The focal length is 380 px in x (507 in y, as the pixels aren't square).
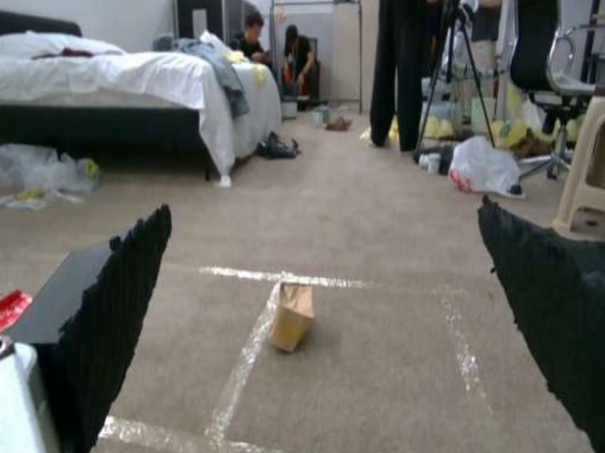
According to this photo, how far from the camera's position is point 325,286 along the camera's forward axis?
3.945ft

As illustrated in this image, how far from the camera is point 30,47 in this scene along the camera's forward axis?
8.652ft

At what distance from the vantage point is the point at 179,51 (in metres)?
2.466

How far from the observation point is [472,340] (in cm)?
97.6

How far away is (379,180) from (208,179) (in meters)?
1.036

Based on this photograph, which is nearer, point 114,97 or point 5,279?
point 5,279

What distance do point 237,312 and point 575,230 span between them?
4.745 ft

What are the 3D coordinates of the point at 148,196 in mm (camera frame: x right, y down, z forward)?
(-826, -120, 2011)

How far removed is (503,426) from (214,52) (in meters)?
2.317

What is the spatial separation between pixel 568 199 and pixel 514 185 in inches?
17.62

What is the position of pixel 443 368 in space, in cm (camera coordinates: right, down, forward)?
(32.3, 24.6, 88.4)

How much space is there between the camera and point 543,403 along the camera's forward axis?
2.603 ft

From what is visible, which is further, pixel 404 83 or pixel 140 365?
pixel 404 83

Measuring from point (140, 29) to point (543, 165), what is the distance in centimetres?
438.7

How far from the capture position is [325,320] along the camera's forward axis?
3.425ft

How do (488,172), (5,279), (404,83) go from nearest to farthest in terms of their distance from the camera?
(5,279)
(488,172)
(404,83)

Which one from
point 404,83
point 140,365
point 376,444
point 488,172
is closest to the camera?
point 376,444

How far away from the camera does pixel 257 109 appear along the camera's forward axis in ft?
9.530

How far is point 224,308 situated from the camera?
1.094 m

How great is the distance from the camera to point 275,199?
6.497ft

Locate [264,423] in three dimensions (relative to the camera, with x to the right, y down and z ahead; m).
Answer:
(-0.076, 0.289, 0.743)

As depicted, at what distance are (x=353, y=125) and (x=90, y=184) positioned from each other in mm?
2963
